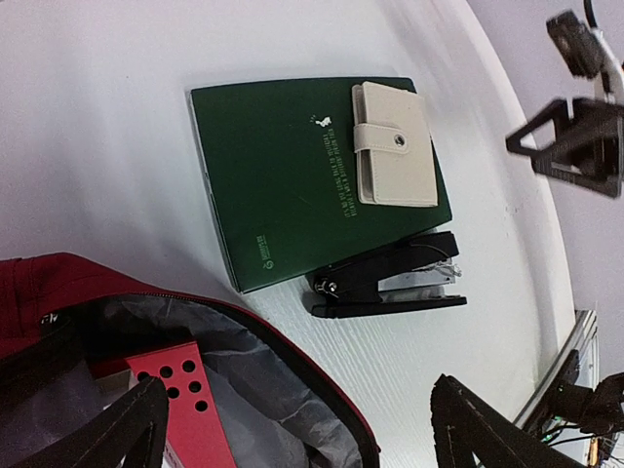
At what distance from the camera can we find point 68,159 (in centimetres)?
19.1

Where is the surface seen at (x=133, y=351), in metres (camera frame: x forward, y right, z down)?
(0.180, -0.107, 0.077)

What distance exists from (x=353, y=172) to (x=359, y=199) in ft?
0.075

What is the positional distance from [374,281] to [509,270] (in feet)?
0.775

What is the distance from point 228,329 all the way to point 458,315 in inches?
9.72

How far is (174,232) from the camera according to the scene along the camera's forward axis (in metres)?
0.219

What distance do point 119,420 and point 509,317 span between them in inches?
17.16

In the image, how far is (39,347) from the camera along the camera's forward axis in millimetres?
105

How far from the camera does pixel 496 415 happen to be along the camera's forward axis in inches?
2.58

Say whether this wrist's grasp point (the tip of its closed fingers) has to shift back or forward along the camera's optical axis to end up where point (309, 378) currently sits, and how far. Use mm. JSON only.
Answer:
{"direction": "forward", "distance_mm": 102}

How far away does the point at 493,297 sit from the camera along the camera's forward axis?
34.8 centimetres

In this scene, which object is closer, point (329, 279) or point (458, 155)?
point (329, 279)

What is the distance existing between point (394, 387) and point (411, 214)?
16.3 centimetres

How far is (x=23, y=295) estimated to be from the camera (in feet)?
0.443

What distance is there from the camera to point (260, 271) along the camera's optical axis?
0.228m

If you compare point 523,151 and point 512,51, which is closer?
point 523,151

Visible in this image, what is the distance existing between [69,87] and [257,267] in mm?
200

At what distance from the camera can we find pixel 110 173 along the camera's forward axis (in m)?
0.203

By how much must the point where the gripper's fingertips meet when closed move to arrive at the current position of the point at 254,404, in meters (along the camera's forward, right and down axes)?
(0.104, -0.033, 0.065)

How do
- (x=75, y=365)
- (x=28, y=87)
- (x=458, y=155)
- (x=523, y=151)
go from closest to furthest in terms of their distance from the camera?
(x=75, y=365)
(x=28, y=87)
(x=523, y=151)
(x=458, y=155)

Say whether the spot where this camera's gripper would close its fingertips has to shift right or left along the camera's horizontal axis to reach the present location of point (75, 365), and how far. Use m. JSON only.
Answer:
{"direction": "left", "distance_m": 0.107}

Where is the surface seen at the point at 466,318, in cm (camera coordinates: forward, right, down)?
(32.5, 17.8, 9.9)

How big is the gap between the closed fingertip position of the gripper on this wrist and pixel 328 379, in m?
0.117

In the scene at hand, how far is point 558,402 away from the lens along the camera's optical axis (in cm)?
36.5

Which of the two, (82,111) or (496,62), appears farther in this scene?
(496,62)

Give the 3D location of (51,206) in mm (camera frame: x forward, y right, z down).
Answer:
(184, -174, -15)

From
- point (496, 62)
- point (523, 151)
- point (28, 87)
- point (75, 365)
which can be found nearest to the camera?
point (75, 365)
